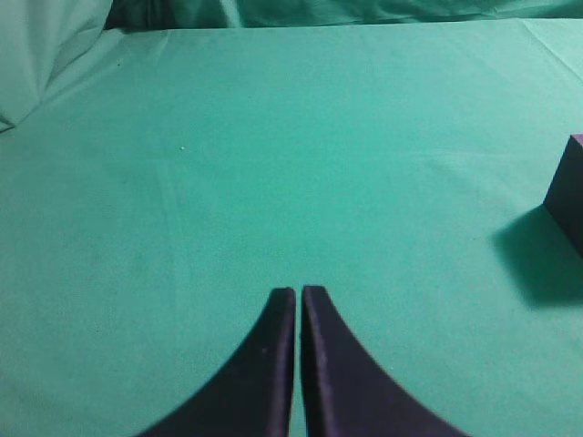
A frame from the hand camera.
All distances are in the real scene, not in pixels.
The Euclidean distance from the spot at pixel 319,253 to the spot at pixel 334,41 measures 38.0 centimetres.
The Euclidean distance from the spot at pixel 223,404 to the spot at pixel 318,276 measures 23.4 centimetres.
The Euclidean distance from the spot at pixel 61,197 to the spot at pixel 91,395 measures 19.1 centimetres.
In this image, the depth of the spot at pixel 91,395 is roughly 24.6 centimetres.
The camera sees the spot at pixel 334,41 at a depth of 59.7 centimetres.
Measured from the camera, the closer of the spot at pixel 318,276 and the spot at pixel 331,70 is the spot at pixel 318,276.
